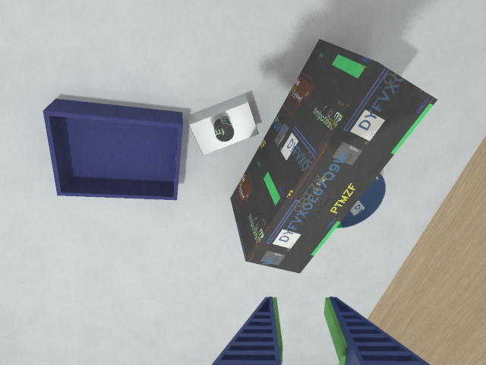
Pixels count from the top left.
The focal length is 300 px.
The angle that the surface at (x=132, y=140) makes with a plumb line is 90 degrees.
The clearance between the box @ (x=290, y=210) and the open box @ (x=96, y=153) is 8 centimetres.
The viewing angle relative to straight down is 35 degrees.
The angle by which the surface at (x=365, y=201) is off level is 82 degrees.
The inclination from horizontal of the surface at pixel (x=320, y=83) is 90 degrees.
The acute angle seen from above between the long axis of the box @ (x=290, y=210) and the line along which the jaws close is 62 degrees.
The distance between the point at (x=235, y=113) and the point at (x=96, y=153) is 18 centimetres.
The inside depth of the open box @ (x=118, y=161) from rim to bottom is 3 centimetres.
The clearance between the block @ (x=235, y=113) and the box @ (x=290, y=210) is 2 centimetres.
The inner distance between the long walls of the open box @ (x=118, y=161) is 10 centimetres.
